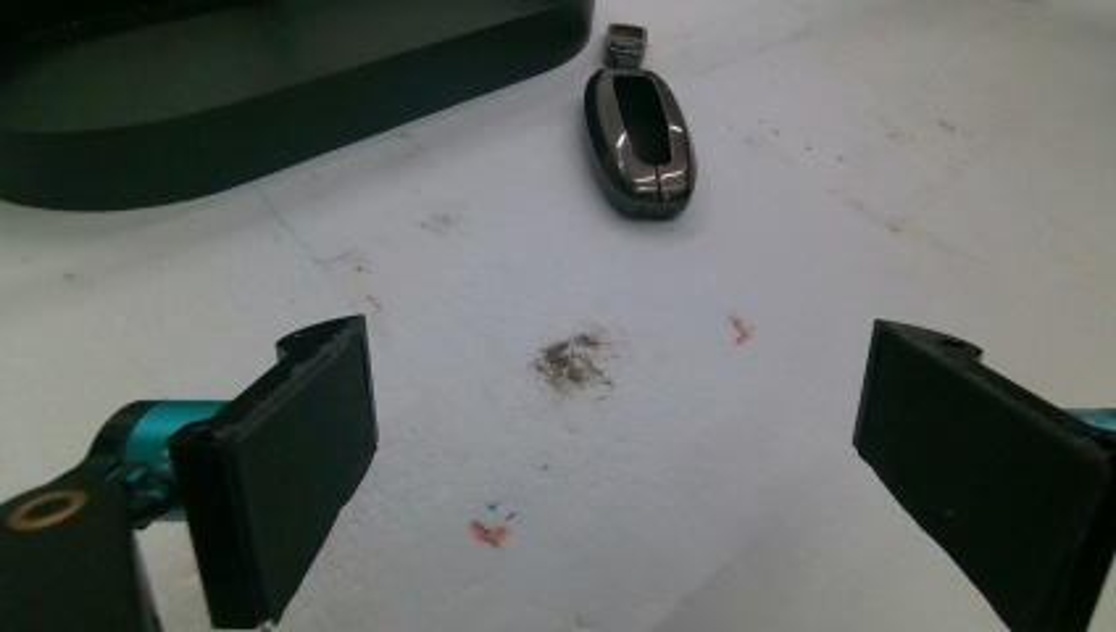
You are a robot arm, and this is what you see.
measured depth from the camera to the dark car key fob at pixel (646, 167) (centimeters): 21
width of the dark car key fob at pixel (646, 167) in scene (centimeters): 4
